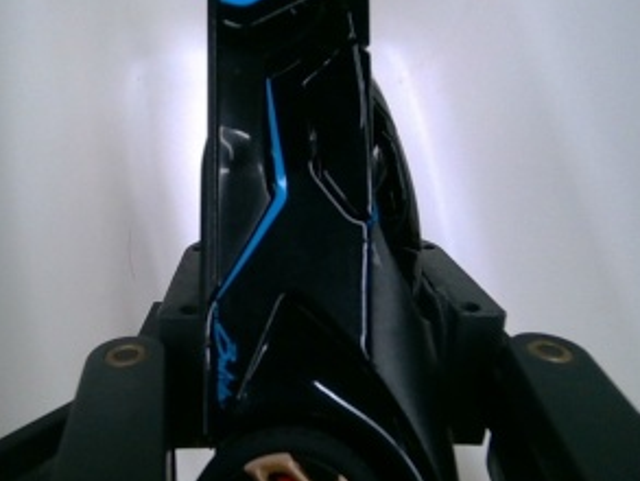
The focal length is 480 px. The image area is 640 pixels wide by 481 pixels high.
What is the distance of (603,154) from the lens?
271mm

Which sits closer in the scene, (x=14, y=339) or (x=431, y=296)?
(x=431, y=296)

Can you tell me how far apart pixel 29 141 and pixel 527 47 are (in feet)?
0.88

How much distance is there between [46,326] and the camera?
0.646 feet

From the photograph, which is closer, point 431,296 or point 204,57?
point 431,296

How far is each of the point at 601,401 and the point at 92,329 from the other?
0.20 meters

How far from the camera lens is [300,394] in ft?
0.23

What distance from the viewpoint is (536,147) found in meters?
0.27

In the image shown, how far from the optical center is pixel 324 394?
0.232 feet

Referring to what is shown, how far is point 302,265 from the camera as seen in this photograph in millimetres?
75

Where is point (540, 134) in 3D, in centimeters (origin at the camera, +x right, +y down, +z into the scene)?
(12.0, -5.8, 27.3)

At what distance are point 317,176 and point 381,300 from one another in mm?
22

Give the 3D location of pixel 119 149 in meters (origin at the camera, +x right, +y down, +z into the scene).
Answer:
(-0.097, -0.044, 0.218)

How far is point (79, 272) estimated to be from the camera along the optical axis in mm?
204

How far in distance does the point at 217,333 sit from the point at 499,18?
0.28m

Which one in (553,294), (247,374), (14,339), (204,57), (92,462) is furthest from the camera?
(553,294)

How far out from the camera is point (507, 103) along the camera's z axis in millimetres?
271

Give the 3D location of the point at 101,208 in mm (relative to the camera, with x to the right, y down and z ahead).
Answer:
(-102, -15, 212)

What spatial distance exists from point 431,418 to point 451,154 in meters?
0.21

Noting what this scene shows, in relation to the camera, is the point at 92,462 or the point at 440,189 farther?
the point at 440,189

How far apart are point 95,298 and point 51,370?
3.6 cm

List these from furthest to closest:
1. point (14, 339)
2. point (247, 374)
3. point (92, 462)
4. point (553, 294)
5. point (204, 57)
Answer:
1. point (553, 294)
2. point (204, 57)
3. point (14, 339)
4. point (247, 374)
5. point (92, 462)

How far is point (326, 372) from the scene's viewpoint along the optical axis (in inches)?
2.82
